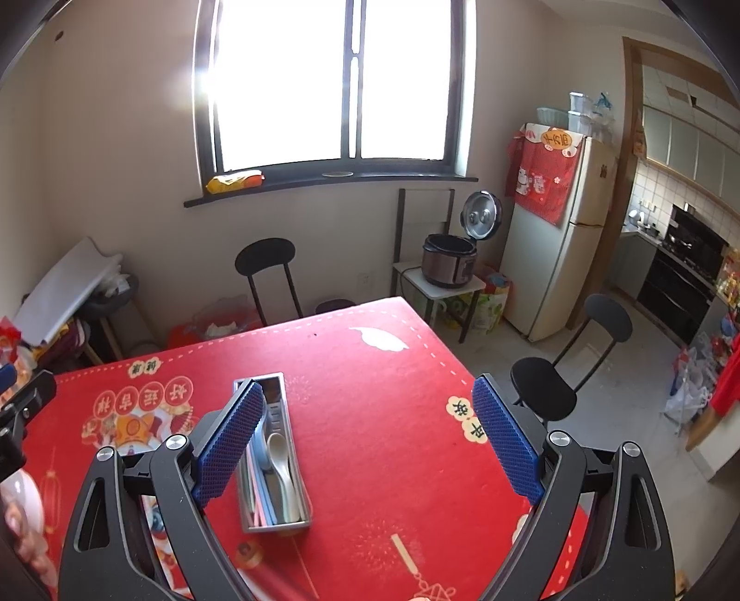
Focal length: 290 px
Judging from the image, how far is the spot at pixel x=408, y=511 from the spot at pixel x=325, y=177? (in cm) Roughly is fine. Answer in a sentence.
The estimated distance from the spot at pixel x=325, y=177 to the spot at pixel x=408, y=511 is 126 centimeters.
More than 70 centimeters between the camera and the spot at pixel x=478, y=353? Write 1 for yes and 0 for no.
1
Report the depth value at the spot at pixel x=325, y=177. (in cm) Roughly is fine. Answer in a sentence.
From the viewpoint of this photo, the spot at pixel x=325, y=177 is 120 centimeters away.
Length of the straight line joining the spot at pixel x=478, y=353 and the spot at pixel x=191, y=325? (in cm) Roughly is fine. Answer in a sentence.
The vector from the spot at pixel x=478, y=353 to the spot at pixel x=191, y=325 has a length of 160 centimeters.
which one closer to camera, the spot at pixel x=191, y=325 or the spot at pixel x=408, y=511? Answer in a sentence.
Of the two, the spot at pixel x=191, y=325 and the spot at pixel x=408, y=511, the one nearest the camera is the spot at pixel x=408, y=511.
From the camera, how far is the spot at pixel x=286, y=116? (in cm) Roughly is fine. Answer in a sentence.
In this image, the depth of the spot at pixel x=286, y=116 is roughly 109 centimeters.
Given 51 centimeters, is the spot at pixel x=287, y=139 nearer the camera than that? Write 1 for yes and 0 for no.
0
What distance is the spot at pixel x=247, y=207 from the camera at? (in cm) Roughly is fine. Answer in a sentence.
The distance from the camera to the spot at pixel x=247, y=207 comes out to 114 centimeters.
